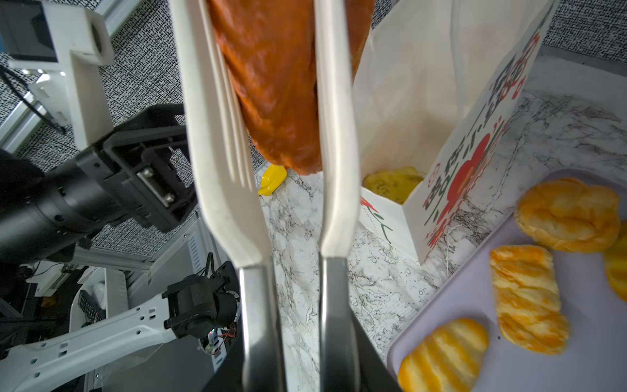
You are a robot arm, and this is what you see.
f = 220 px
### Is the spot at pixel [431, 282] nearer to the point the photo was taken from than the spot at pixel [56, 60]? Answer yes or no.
No

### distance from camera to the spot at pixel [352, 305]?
Approximately 15.1 in

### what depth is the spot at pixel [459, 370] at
Approximately 10.5 in

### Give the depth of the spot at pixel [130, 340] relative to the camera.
Approximately 13.3 in

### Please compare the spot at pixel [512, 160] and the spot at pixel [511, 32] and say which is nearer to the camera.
The spot at pixel [511, 32]

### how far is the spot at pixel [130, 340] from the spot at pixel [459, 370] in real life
Approximately 18.3 in

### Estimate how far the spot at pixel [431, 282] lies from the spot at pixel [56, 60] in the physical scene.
Approximately 18.0 in

